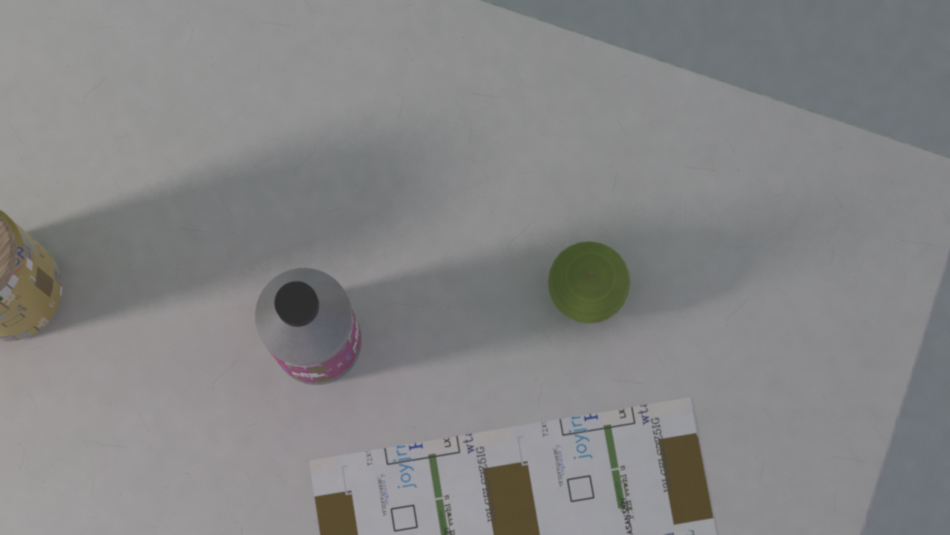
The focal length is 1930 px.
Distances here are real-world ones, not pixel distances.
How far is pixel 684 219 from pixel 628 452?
0.619ft

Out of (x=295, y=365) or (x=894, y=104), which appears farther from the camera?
(x=894, y=104)

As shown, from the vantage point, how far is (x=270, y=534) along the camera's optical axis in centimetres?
147.0

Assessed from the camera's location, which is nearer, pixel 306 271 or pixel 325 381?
pixel 306 271

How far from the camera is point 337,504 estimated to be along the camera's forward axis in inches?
58.03

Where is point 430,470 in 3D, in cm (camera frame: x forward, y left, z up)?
(147.8, 3.4, -15.5)

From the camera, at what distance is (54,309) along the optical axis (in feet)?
4.897

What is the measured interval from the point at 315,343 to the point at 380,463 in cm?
15.5

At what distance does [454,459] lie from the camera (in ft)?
4.855

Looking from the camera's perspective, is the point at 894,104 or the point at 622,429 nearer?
the point at 622,429

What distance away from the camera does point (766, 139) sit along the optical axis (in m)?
1.527

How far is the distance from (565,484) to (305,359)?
0.778 ft

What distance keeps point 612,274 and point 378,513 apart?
254 millimetres

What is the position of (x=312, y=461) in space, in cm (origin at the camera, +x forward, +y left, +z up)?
(148.0, 12.4, -14.9)

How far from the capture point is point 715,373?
1.492 m

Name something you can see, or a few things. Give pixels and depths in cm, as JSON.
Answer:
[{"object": "bottle", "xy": [309, 325], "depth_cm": 135.1}]

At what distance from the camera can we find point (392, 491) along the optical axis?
1.475 meters

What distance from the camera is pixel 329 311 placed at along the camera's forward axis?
1362mm
